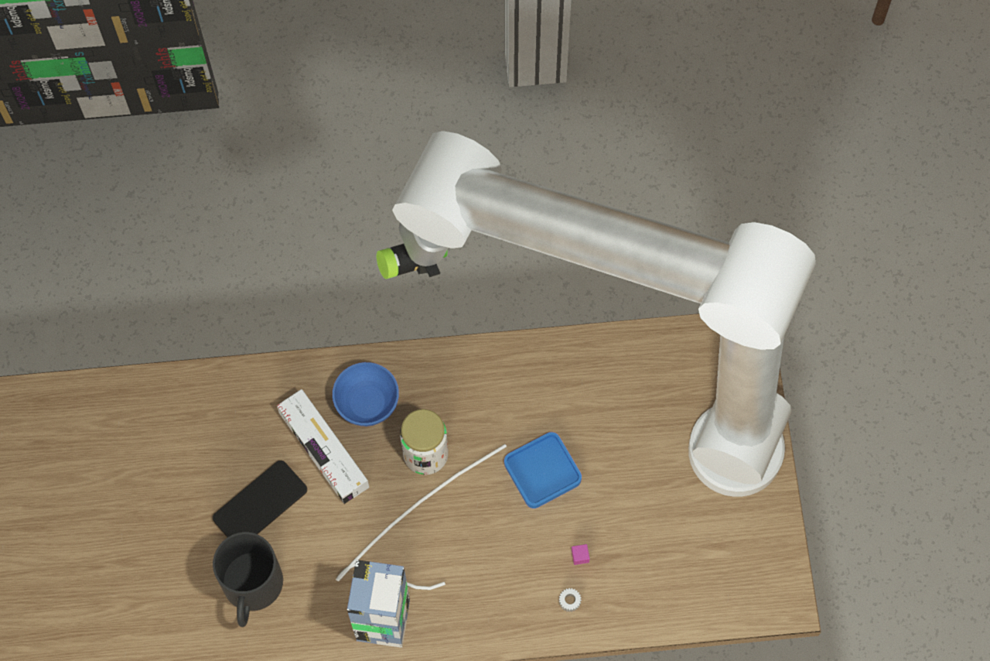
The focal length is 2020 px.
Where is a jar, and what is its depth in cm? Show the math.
Pixel: (424, 442)
Endpoints: (401, 445), (446, 438)
Size in the image = √((446 - 401)² + (445 - 438)²) = 46 px
Actual size ≈ 6.7 cm
Depth = focal length × actual size / size in the image = 2020 × 6.7 / 46 = 294.2 cm
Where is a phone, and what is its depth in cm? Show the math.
Pixel: (261, 501)
Endpoints: (223, 534), (295, 474)
Size in the image = √((295 - 223)² + (534 - 474)²) = 94 px
Actual size ≈ 14.1 cm
Depth = focal length × actual size / size in the image = 2020 × 14.1 / 94 = 303.0 cm
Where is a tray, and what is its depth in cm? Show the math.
Pixel: (542, 470)
Endpoints: (527, 443), (558, 496)
Size in the image = √((558 - 527)² + (496 - 443)²) = 61 px
Actual size ≈ 9.5 cm
Depth = focal length × actual size / size in the image = 2020 × 9.5 / 61 = 314.6 cm
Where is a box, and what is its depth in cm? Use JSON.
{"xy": [379, 603], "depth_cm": 281.5}
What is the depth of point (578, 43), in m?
4.387
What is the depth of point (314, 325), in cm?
415.1
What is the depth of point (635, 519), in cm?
306.2
